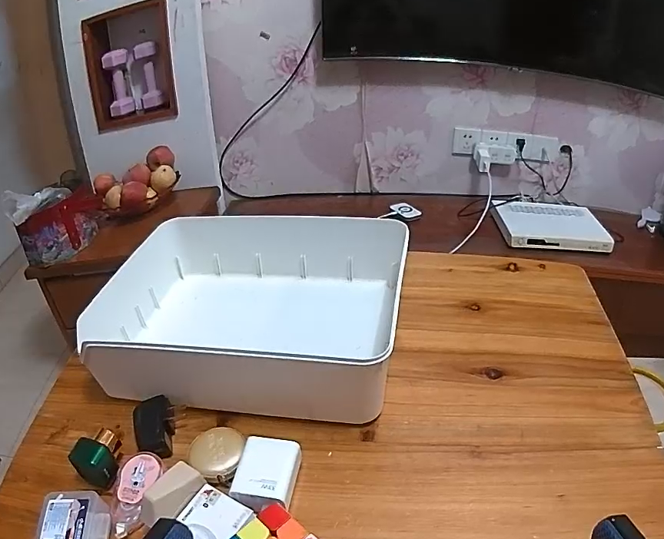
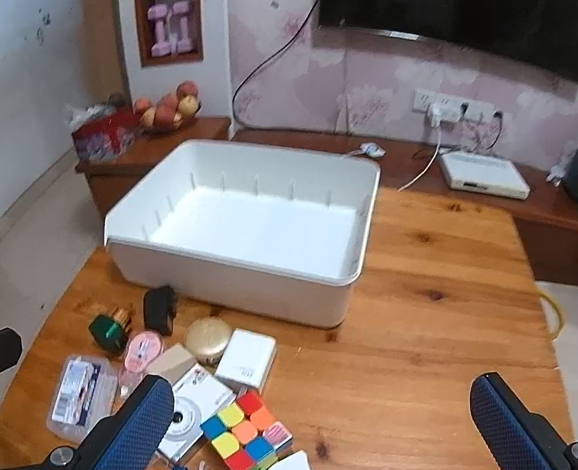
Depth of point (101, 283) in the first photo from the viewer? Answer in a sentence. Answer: The photo places point (101, 283) in the first photo at a depth of 1.144 m.
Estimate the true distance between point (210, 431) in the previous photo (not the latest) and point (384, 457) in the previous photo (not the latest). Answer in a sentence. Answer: Point (210, 431) in the previous photo (not the latest) and point (384, 457) in the previous photo (not the latest) are 0.151 m apart.
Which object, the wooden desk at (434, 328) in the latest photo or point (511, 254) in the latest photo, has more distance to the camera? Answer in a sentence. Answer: Comparing point (511, 254) in the latest photo and the wooden desk at (434, 328) in the latest photo, the more distant object is point (511, 254) in the latest photo.
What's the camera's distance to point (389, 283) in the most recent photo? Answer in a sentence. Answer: Relative to the camera, point (389, 283) in the most recent photo sits at a depth of 0.423 m.
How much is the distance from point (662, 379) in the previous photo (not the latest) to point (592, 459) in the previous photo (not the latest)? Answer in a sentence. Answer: From point (662, 379) in the previous photo (not the latest) to point (592, 459) in the previous photo (not the latest) it is 1.211 m.
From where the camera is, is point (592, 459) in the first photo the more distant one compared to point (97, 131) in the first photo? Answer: no
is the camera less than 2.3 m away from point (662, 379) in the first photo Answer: yes
